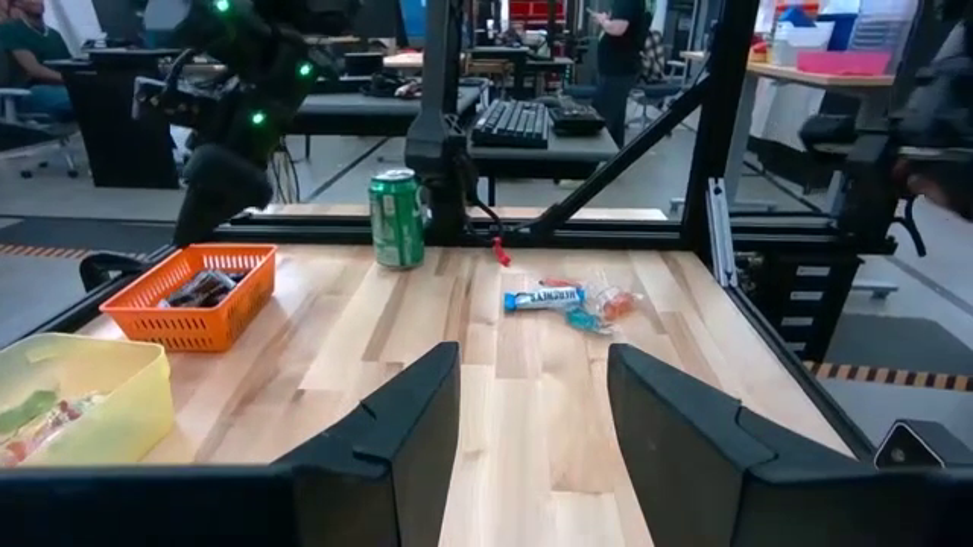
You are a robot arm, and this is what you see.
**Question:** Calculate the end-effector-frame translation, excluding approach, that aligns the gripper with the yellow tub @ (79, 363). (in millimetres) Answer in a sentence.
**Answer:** Getting the TCP in line with the yellow tub takes 344 mm left and 145 mm down.

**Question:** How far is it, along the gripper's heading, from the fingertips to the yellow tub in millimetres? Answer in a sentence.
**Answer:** Only counting the approach direction, the yellow tub is forward of the fingertip plane by 250 mm.

